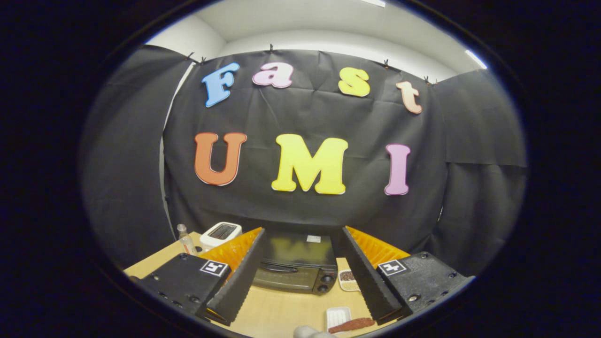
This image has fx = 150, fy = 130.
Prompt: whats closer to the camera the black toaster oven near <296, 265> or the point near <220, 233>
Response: The black toaster oven.

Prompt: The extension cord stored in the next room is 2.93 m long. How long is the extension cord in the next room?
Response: The extension cord is 2.93 m long.

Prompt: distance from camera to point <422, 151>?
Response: 660 millimetres.

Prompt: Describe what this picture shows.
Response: A wide, round view past two gripper fingers shows a wooden table with a black toaster oven and a few other items, in front of a black backdrop with colourful letters spelling "Fast UMI".

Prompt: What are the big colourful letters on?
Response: A black cloth backdrop

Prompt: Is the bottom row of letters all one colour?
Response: No, the bottom row has letters in different colours.

